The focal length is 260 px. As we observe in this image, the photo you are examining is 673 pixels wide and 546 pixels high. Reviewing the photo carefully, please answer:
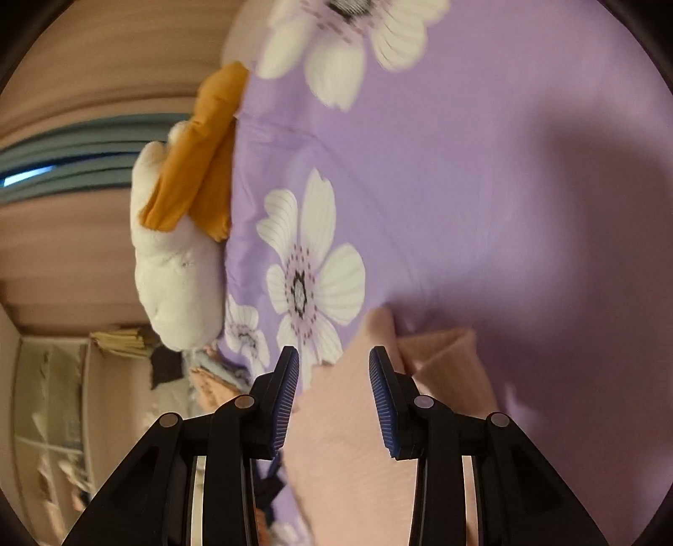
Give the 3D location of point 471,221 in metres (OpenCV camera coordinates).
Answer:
(0.063, -0.031, 0.106)

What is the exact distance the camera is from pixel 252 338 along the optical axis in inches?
21.49

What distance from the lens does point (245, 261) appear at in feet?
1.286

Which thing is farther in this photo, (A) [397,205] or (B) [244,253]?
(B) [244,253]

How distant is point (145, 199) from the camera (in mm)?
320

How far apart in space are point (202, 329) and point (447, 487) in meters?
0.590

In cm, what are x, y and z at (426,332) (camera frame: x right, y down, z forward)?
(5.0, 2.3, 13.6)

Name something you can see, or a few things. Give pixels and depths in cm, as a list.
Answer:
- orange beak [198,155]: 30.4 cm

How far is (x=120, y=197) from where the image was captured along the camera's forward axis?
0.844 m

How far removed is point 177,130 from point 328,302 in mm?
426

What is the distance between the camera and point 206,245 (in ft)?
1.363

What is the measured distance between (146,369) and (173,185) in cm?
172.8

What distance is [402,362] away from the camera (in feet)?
0.455

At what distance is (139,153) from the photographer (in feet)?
2.471

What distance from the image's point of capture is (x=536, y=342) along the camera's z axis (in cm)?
8.1

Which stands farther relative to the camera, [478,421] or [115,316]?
[115,316]

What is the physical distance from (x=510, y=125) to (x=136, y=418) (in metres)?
2.043

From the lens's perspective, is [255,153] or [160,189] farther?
[160,189]
